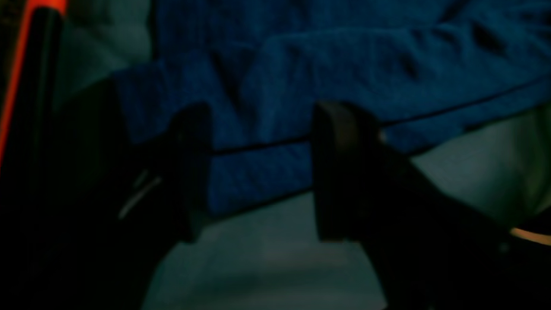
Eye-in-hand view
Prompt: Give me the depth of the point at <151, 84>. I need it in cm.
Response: About 13 centimeters

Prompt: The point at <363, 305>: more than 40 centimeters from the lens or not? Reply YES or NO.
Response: NO

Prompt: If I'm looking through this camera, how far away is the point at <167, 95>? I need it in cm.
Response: About 13 centimeters

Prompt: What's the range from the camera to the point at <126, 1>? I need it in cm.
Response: About 14 centimeters

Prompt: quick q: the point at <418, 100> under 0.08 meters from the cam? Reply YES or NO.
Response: NO

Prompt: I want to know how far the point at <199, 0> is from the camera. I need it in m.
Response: About 0.15 meters

